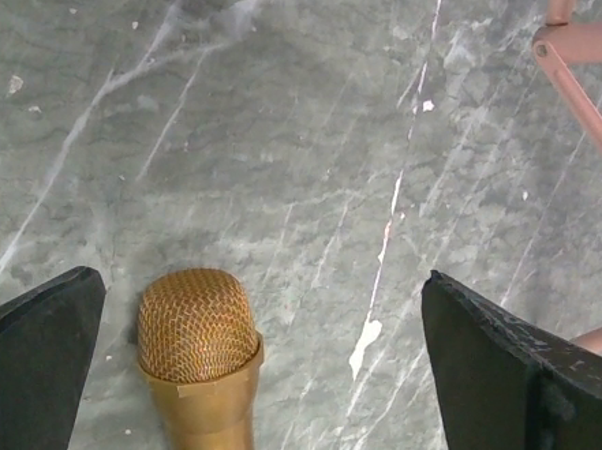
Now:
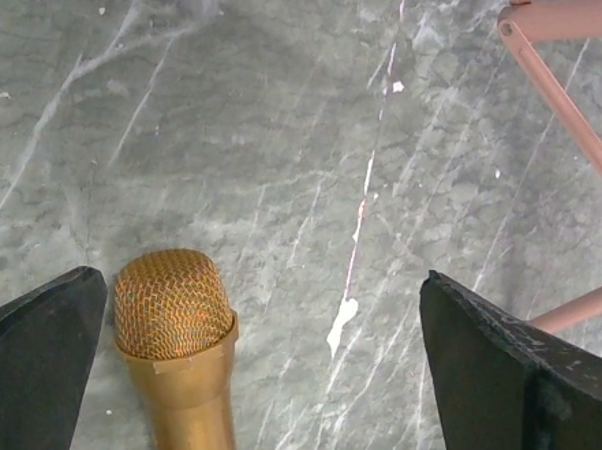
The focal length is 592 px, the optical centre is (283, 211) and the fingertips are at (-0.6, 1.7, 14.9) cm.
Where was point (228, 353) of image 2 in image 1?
[253, 378]
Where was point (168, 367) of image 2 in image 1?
[193, 391]
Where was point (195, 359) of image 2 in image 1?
[220, 383]
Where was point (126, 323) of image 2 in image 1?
[150, 345]
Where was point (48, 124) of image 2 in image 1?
[77, 139]
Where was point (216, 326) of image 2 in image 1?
[242, 349]
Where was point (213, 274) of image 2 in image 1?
[240, 296]
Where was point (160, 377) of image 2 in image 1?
[184, 400]
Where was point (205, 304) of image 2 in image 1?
[232, 327]
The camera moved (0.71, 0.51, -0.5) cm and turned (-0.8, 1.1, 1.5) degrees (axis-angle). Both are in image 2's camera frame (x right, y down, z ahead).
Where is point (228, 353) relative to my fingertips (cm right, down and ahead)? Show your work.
In image 1: (253, 378)
Lens distortion: small
With the camera's turn undone = (253, 378) rotated by (0.8, -1.1, -1.5) degrees = (246, 370)
Shift in x = 246 - 228 = 18 px
Pixels from centre = 246 - 283 = -37 px
Depth = (focal length × move right - pixels from centre × move ahead) / shift = (592 × 0.71 - (-37) × (-0.5)) / 18 = (420.32 - 18.5) / 18 = 401.82 / 18 = 22.3 cm
Right of the camera = (x - centre x) × depth / focal length = (228 - 283) × 22.3 / 592 = -2.1 cm
Down from the camera = (y - centre y) × depth / focal length = (353 - 211) × 22.3 / 592 = 5.3 cm
From the fingertips = (right, down, depth) - fingertips = (-2.1, 5.3, 22.3) - (-0.6, 1.7, 14.9) = (-1.5, 3.6, 7.4) cm
Between the fingers? no
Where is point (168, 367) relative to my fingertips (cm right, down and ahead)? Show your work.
In image 1: (193, 391)
Lens distortion: small
With the camera's turn undone = (193, 391) rotated by (0.8, -1.1, -1.5) degrees = (186, 385)
Shift in x = 186 - 168 = 18 px
Pixels from centre = 186 - 283 = -97 px
Depth = (focal length × move right - pixels from centre × move ahead) / shift = (592 × 0.71 - (-97) × (-0.5)) / 18 = (420.32 - 48.5) / 18 = 371.82 / 18 = 20.7 cm
Right of the camera = (x - centre x) × depth / focal length = (168 - 283) × 20.7 / 592 = -4.0 cm
Down from the camera = (y - centre y) × depth / focal length = (367 - 211) × 20.7 / 592 = 5.5 cm
From the fingertips = (right, down, depth) - fingertips = (-4.0, 5.5, 20.7) - (-0.6, 1.7, 14.9) = (-3.4, 3.8, 5.8) cm
Between the fingers? no
